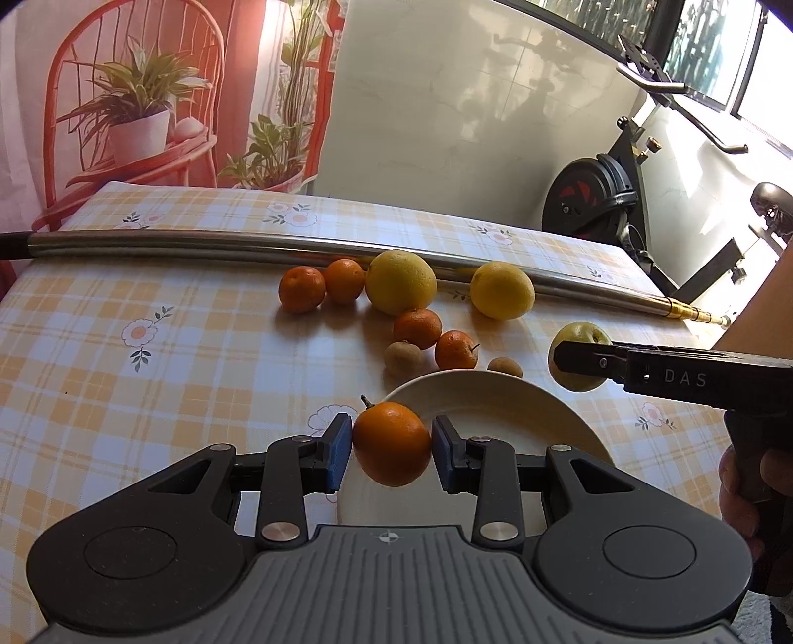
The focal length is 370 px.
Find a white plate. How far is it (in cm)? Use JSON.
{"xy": [483, 403], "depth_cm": 25.9}
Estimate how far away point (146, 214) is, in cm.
36.0
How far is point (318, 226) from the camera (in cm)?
40.4
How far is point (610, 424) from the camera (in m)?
0.285
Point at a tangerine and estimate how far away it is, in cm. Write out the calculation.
Position in the image: (301, 287)
Opposite edges: (278, 289), (325, 289)
Span in pixels = 325 - 278 = 47 px
Physical span ≈ 3.8 cm
Depth = focal length · physical span / span in pixels = 370 · 3.8 / 47 = 29.9 cm
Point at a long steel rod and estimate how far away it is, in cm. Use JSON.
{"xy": [186, 244], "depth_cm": 30.2}
